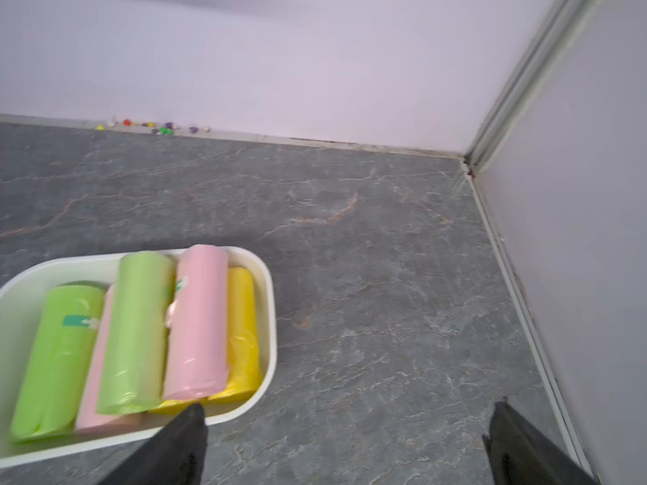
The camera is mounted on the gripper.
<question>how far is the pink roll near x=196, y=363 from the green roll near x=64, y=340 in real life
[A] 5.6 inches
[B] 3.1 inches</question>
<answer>[A]</answer>
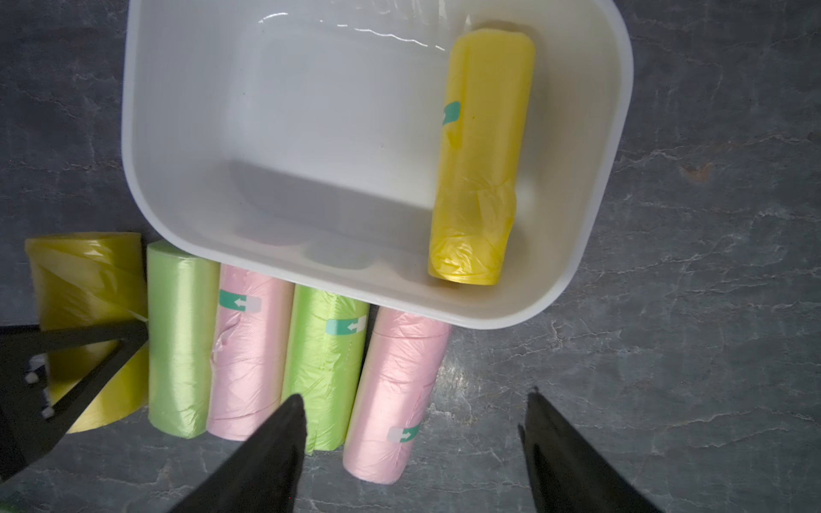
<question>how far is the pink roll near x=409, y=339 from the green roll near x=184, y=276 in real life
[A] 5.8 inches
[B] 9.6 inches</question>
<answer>[A]</answer>
